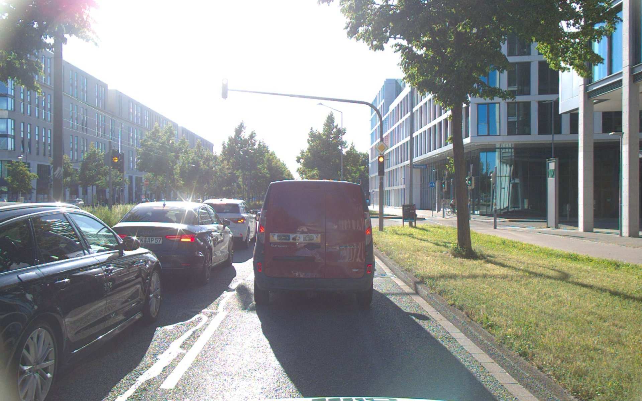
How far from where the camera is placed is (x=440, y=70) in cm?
1322

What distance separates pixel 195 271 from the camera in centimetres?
904

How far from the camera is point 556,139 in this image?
48.2 metres

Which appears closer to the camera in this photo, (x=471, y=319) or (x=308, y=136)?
(x=471, y=319)

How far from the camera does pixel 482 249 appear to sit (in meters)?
16.3

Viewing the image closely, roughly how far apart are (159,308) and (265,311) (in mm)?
1415

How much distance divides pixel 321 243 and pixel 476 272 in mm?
4102

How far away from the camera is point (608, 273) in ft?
36.1

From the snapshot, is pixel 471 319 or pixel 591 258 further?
pixel 591 258

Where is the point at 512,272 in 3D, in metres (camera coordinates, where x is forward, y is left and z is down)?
(10.60, -3.65, 1.41)

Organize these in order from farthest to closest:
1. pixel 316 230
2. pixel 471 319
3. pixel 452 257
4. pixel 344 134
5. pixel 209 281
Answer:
pixel 344 134, pixel 452 257, pixel 209 281, pixel 316 230, pixel 471 319

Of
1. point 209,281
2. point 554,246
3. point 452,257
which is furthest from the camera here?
point 554,246

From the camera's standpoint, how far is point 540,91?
48700 mm

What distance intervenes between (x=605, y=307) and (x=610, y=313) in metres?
0.50

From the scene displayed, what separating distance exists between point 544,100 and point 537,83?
156 centimetres

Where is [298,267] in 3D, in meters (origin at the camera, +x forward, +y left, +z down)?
(7.45, 0.39, 0.93)

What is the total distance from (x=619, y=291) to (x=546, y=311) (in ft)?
8.05

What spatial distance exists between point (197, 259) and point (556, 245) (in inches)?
629

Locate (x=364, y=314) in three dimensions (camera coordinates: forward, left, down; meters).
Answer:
(7.27, -0.52, 1.51)

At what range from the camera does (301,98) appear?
2347cm

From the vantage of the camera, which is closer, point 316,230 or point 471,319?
point 471,319

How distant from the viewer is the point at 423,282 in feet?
31.0

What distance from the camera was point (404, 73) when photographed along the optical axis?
48.4 feet
